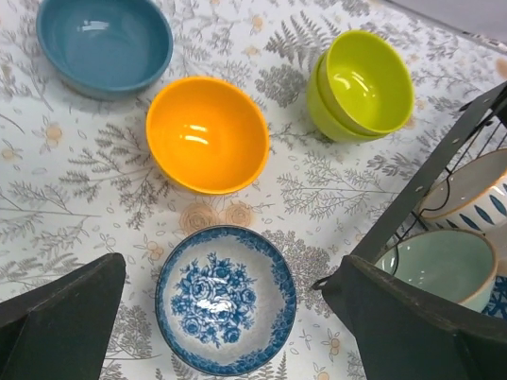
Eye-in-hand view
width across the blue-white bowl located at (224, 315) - 11.8 cm
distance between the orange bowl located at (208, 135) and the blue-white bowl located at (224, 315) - 17.1 cm
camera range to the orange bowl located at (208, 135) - 36.0 cm
